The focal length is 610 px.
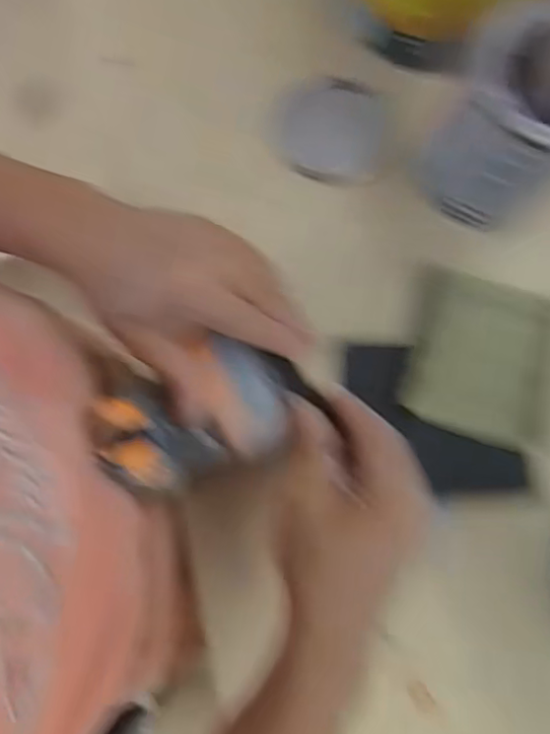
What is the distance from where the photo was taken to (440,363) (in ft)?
1.479

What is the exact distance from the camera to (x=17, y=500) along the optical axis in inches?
9.73

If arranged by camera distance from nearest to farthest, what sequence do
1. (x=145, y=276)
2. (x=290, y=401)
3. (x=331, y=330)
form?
(x=145, y=276), (x=290, y=401), (x=331, y=330)

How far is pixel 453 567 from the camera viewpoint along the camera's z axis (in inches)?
17.12

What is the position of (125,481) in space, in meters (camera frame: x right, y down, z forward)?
(-0.082, 0.060, 0.337)

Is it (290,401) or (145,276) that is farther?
(290,401)

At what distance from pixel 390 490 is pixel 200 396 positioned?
11.5cm

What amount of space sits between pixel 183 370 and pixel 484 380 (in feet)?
0.765

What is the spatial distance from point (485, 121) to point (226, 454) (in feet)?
0.835

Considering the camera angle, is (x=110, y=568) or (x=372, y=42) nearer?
(x=110, y=568)

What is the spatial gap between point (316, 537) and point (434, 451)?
17.4 centimetres

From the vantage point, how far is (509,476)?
0.448 meters

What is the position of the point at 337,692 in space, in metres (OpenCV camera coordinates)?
(0.028, 0.147, 0.298)

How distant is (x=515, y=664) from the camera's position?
1.445ft

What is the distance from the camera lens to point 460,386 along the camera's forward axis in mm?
451

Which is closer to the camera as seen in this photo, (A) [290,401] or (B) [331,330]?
(A) [290,401]

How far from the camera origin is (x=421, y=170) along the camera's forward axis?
1.529 feet

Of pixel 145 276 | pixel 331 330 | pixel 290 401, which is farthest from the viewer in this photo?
pixel 331 330

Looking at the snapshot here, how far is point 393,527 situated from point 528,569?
0.635 ft

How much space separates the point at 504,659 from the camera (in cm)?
44.0

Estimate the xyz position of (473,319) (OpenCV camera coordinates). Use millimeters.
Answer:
(147, -39, 457)

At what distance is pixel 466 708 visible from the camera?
17.01 inches

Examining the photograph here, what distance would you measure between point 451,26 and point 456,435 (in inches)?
11.59
